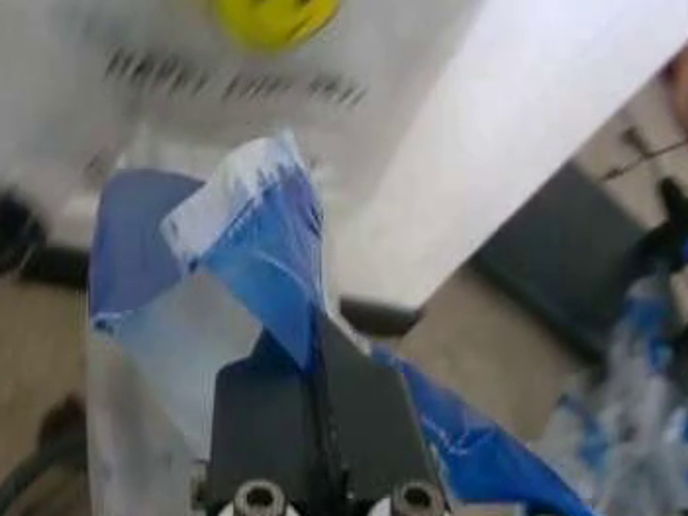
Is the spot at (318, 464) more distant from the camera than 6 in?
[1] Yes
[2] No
2
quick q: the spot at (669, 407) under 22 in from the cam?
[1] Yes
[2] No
2
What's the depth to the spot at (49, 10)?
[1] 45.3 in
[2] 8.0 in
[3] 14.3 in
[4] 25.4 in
3
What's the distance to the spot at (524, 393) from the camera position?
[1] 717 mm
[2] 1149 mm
2
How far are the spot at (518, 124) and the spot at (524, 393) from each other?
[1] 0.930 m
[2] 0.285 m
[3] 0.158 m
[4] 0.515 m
4
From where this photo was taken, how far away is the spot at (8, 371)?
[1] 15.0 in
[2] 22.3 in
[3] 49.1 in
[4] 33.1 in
2
